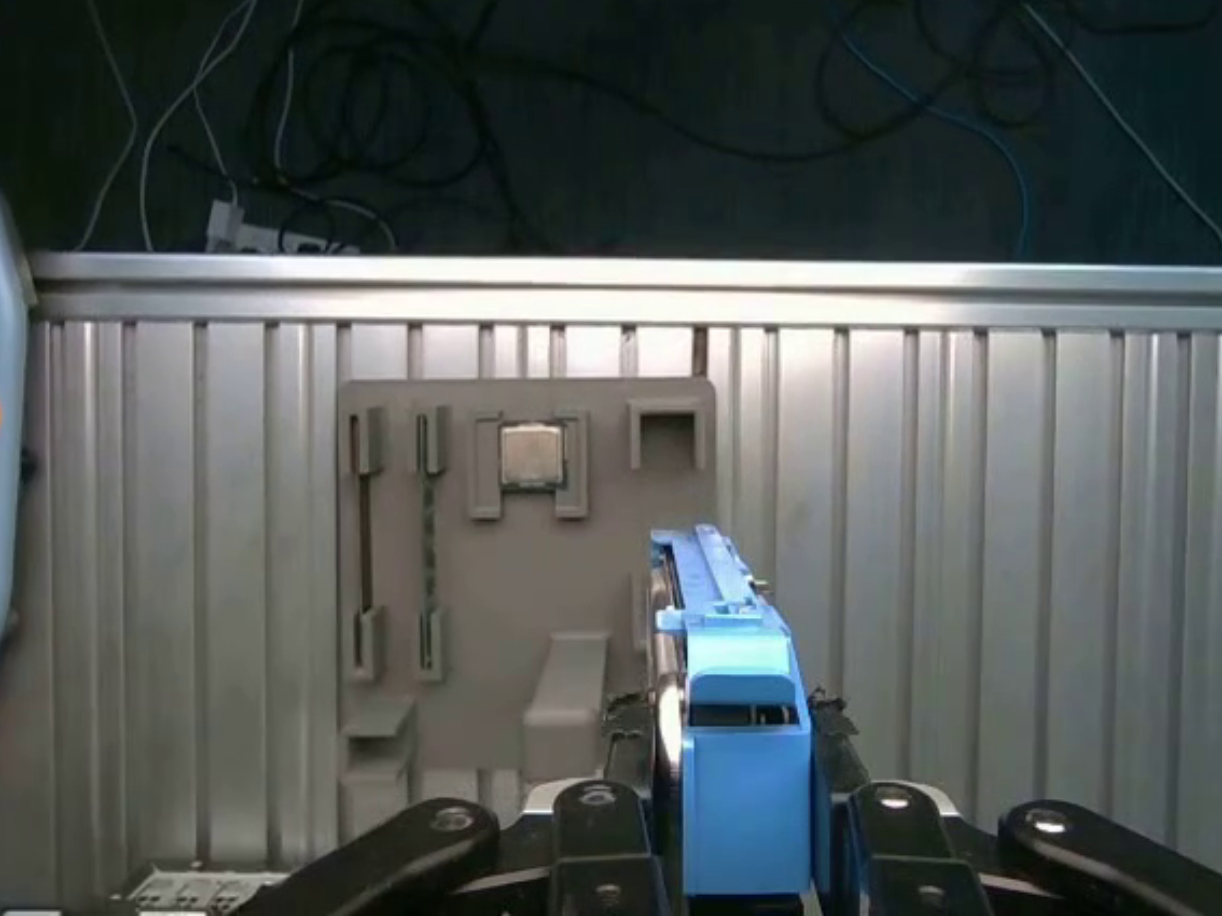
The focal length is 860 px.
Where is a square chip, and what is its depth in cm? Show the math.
Pixel: (533, 458)
Edges: (532, 423), (532, 490)
Size in pixels = 490 − 423 = 67 px
Real size ≈ 3.6 cm
Depth = focal length × real size ÷ size in pixels = 860 × 3.6 ÷ 67 = 46.2 cm
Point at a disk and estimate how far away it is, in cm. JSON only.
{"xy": [701, 583], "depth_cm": 18.6}
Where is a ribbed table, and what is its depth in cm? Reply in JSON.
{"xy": [1059, 529], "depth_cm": 48.3}
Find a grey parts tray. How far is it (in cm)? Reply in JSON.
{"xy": [466, 613], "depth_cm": 46.8}
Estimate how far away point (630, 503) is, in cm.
46.8
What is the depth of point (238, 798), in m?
0.47
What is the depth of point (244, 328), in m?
0.47
